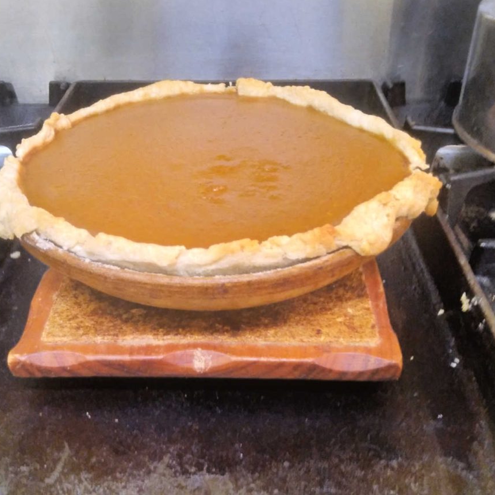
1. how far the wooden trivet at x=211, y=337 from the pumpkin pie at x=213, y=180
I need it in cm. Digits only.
9.8
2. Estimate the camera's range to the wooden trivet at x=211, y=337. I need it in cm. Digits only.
50.1
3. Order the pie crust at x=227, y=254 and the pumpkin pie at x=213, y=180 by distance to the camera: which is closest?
pie crust
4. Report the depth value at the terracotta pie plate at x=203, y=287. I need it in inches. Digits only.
17.9
